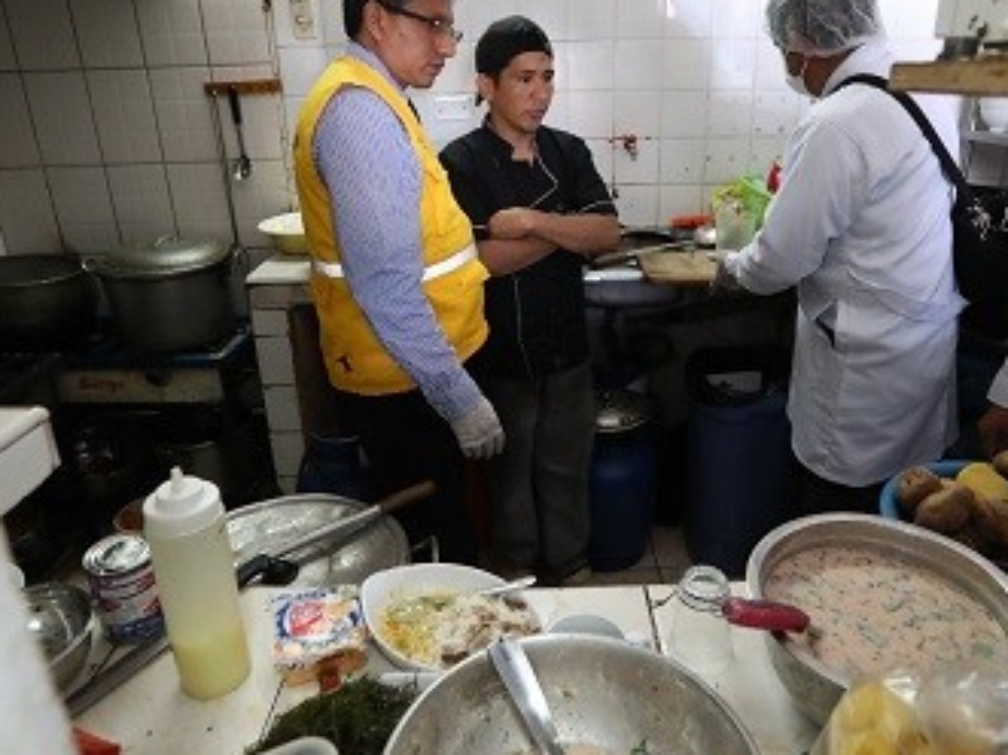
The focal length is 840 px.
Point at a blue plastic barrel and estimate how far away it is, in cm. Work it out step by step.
Location: (735, 455)
Endpoints: (729, 573), (744, 348)
Span in pixels = sqrt((744 - 729)**2 + (573 - 348)**2) = 225 px
True span ~ 67.1 cm
Distance from the camera = focal length * true span / span in pixels = 840 * 67.1 / 225 = 250.5 cm
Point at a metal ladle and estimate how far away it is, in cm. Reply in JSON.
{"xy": [546, 741], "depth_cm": 84.8}
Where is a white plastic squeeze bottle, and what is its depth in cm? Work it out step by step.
Location: (196, 586)
Endpoints: (175, 470), (217, 695)
Span in pixels = sqrt((217 - 175)**2 + (695 - 470)**2) = 229 px
True span ~ 25.7 cm
Distance from the camera = focal length * true span / span in pixels = 840 * 25.7 / 229 = 94.3 cm
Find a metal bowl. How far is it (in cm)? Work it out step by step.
Location: (881, 543)
Endpoints: (750, 589), (1000, 570)
Span in pixels = sqrt((1000 - 750)**2 + (589 - 570)**2) = 251 px
True span ~ 29.9 cm
Distance from the camera = focal length * true span / span in pixels = 840 * 29.9 / 251 = 100.1 cm
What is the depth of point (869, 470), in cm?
200.1
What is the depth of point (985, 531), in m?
1.15
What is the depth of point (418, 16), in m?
1.64
